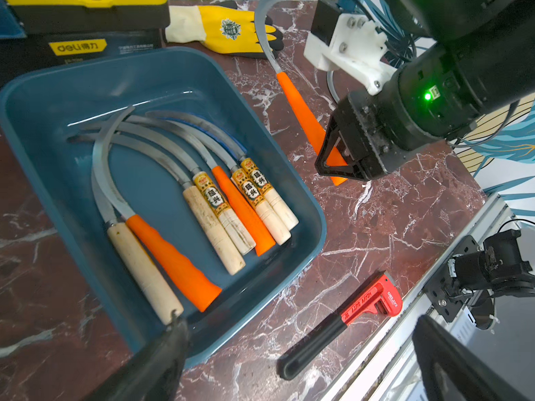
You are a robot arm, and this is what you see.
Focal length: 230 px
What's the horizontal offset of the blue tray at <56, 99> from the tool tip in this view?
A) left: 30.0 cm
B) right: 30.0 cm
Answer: A)
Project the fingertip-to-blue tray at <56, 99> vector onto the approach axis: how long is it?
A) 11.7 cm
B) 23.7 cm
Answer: B)
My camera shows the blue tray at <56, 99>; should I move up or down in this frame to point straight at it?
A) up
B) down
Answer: A)
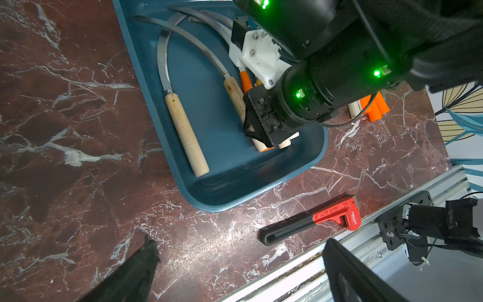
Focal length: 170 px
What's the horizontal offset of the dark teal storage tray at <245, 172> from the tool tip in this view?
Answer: right: 0.9 cm
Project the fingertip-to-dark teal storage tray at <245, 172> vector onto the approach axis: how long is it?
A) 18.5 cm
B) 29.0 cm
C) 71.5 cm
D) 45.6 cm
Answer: A)
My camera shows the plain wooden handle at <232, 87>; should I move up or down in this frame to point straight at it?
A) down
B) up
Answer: B)
